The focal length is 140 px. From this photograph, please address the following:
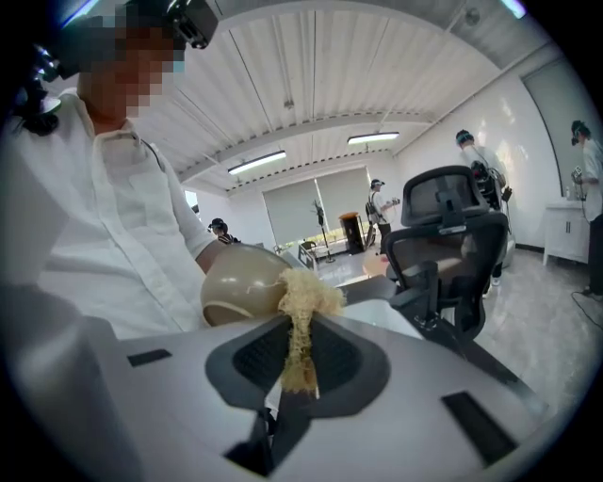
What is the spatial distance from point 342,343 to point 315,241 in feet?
13.421

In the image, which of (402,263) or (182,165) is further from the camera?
(182,165)

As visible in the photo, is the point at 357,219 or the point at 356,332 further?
the point at 357,219

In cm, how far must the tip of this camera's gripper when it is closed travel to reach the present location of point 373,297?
59.4

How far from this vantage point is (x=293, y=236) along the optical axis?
13.674ft

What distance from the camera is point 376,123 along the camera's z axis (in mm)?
2096

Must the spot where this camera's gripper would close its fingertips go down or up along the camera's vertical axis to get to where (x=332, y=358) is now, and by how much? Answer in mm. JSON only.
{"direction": "down", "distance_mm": 21}

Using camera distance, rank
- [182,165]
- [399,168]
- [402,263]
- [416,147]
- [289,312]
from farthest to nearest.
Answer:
[399,168], [416,147], [182,165], [402,263], [289,312]

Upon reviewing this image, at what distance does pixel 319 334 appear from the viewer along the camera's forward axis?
0.296 feet

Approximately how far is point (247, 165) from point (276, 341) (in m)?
2.997

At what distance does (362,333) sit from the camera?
0.069 meters

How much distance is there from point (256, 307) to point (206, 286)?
49mm

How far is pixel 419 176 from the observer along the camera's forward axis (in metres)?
0.415

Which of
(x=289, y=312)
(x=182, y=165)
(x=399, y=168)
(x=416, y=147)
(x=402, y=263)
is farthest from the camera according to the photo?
(x=399, y=168)

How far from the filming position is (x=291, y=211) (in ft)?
13.285

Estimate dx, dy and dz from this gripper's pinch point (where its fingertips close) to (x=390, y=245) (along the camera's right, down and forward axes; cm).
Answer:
(37.6, -4.0, 43.8)

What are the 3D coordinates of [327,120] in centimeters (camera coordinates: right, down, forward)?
(43.4, -219.3, 206.3)

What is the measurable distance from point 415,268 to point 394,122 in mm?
3387

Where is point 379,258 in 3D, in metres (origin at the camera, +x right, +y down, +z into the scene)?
(1.063, 0.228, 1.840)

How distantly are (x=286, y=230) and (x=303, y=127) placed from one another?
2676mm

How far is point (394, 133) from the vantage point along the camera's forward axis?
2201 mm

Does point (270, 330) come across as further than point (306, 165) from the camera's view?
No

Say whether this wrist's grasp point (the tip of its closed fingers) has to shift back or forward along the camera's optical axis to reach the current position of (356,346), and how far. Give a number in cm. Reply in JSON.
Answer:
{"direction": "back", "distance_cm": 4.8}

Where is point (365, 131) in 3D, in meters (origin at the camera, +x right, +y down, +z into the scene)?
(1.392, -2.497, 2.564)

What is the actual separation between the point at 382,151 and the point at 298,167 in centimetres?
271.5

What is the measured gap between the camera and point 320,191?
400.4cm

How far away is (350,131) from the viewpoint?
8.306ft
